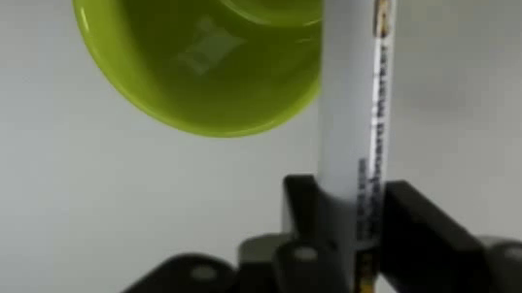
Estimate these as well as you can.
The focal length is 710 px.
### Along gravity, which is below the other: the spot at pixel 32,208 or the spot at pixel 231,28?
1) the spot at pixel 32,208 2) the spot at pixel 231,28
1

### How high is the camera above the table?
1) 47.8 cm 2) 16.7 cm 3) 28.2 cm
3

